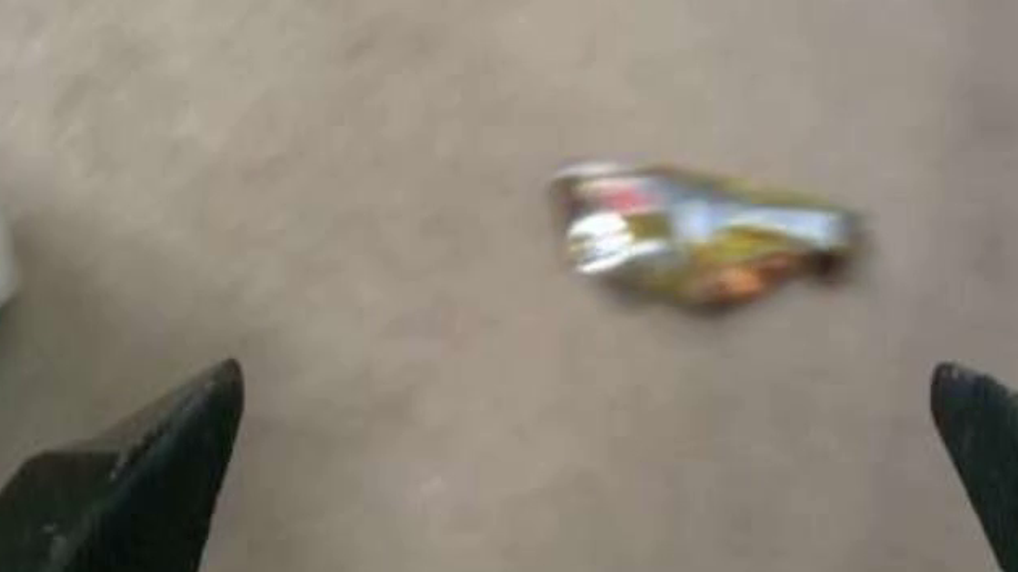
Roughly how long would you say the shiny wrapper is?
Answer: Approx. 0.191 m
